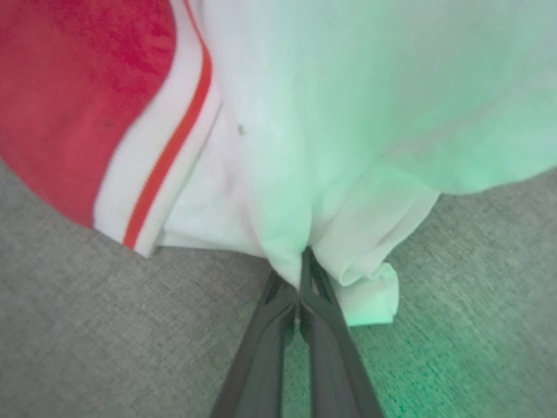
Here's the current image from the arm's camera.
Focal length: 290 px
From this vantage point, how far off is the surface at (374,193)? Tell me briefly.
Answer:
Roughly 0.091 metres from the viewpoint.
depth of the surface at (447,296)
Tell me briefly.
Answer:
0.090 metres, roughly.
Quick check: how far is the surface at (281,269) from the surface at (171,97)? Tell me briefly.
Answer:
Around 0.062 metres, point to point.
